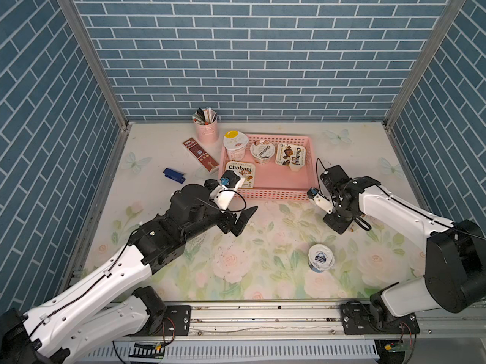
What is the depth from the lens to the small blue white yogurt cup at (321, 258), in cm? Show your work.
Opposite edges: (321, 243), (321, 272)
Actual span ~ 8.0 cm
Span in the image = 272 - 243 = 29 px
Focal length ~ 280 px
Distance = focal length * actual span / span in the image = 280 * 8.0 / 29 = 77.2 cm
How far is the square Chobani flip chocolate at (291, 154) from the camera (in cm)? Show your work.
Opposite edges: (276, 154), (306, 154)
Actual span ~ 11.7 cm
Span in the image = 306 - 276 = 30 px
Distance = focal length * actual span / span in the image = 280 * 11.7 / 30 = 109.2 cm
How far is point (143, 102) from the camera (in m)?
1.186
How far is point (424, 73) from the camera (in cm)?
104.3
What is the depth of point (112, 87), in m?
1.117
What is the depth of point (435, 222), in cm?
49.1
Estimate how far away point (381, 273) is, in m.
0.838
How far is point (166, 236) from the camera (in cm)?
53.5
